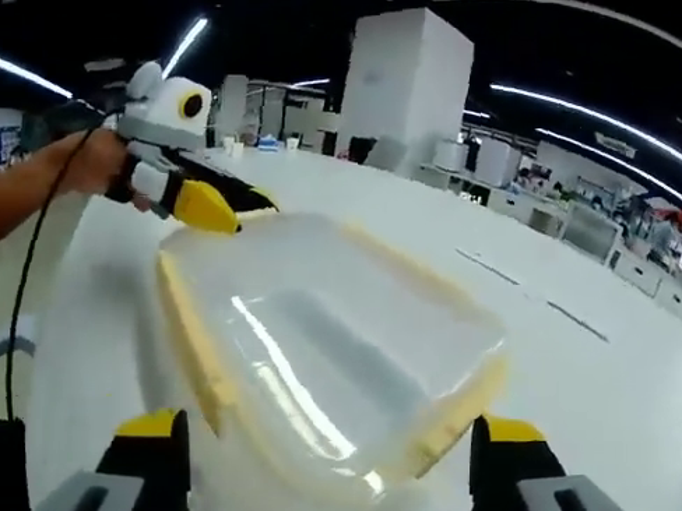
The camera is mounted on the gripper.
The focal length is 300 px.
What's the extra depth of the surface at column 576, row 261 beyond the surface at column 95, row 261?
15.4 inches
how far away is the surface at column 453, row 115 from the surface at column 491, row 471
147.8 inches
What's the camera depth reading for the surface at column 491, row 471?
2.3 inches
How much more remote from the camera is the surface at column 519, row 87 than the surface at column 509, row 224?
112.6 inches
quick q: the surface at column 453, row 115 under 300 inches from the cam? Return a boolean.
true
Depth reading at the surface at column 352, row 108?
128.5 inches
